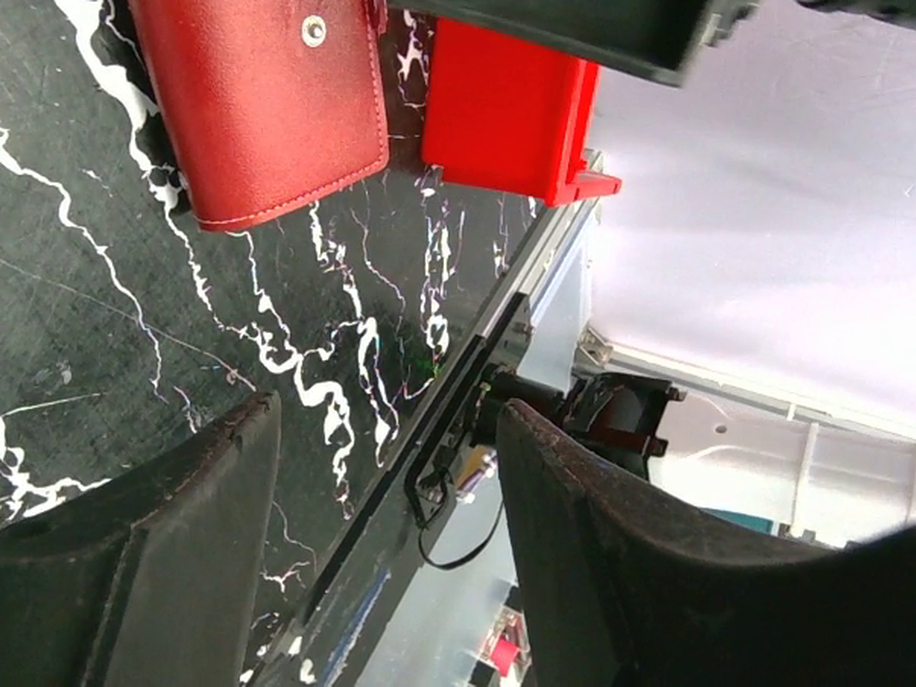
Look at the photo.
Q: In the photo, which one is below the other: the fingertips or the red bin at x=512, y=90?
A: the fingertips
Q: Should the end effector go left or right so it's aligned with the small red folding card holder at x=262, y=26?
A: left
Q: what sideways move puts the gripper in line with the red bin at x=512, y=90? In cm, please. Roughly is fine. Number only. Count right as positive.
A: 6
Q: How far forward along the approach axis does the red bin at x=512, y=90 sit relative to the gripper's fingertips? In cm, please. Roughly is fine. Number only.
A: 20
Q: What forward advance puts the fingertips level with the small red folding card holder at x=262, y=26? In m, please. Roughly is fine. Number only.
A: 0.10
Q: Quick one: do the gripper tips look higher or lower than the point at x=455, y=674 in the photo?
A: higher
